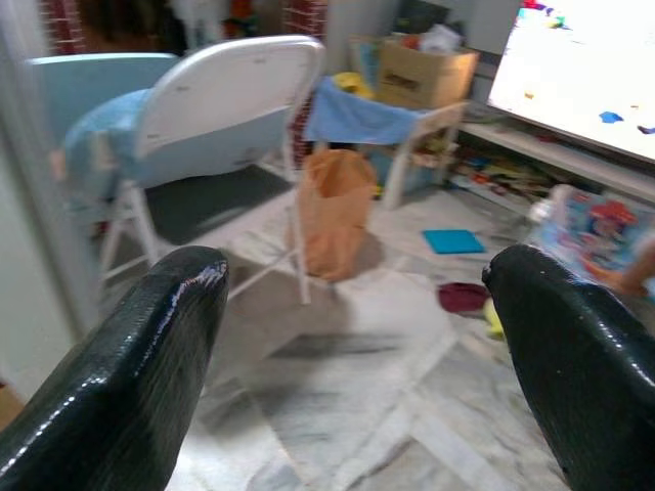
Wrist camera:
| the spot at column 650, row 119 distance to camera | 1.49 m |
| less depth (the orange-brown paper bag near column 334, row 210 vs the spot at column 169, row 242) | the spot at column 169, row 242 |
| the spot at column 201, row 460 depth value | 0.82 m |
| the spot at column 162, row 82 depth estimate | 0.56 m |
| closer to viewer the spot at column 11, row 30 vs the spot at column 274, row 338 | the spot at column 11, row 30 |
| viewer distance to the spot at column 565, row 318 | 0.07 m |
